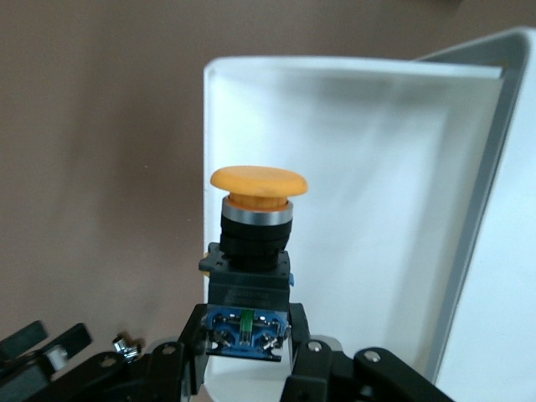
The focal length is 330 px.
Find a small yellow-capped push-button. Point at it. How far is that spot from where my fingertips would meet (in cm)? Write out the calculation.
Where the fingertips would meet: at (248, 320), depth: about 16.4 cm
Small yellow-capped push-button: at (257, 188), depth: about 12.4 cm
Forward = object depth - fingertip depth = 12.4 - 16.4 = -4.0 cm
Right of the fingertips: about 0.6 cm
Down from the fingertips: about -6.5 cm
Distance = sqrt(forward^2 + right^2 + down^2) = sqrt((-4.0)^2 + 0.6^2 + (-6.5)^2) = 7.7 cm
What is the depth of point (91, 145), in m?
0.437
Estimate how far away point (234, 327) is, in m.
0.133
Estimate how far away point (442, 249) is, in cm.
23.9
